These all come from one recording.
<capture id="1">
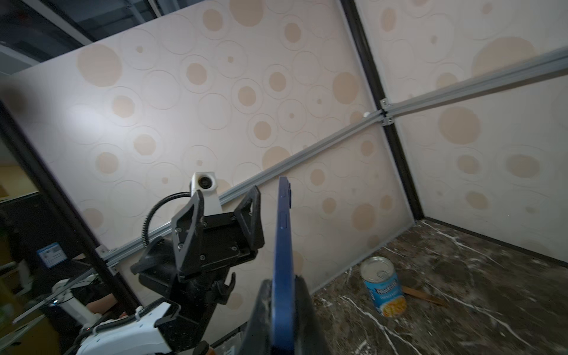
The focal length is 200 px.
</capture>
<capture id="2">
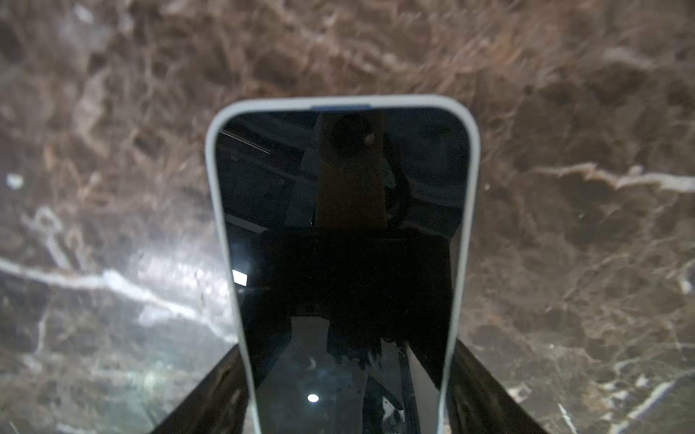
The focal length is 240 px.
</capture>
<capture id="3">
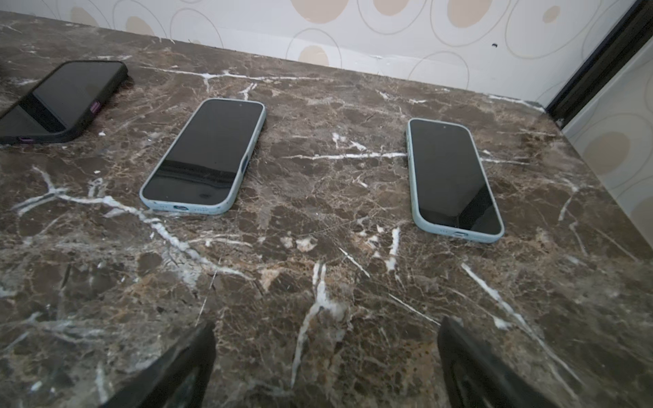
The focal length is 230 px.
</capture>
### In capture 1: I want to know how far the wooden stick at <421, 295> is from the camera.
51.7 cm.

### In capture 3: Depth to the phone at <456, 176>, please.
22.5 cm.

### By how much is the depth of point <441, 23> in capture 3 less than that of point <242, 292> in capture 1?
35.2 cm.

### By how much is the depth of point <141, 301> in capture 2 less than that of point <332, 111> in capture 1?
62.9 cm.

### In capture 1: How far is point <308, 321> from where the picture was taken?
6.6 cm.

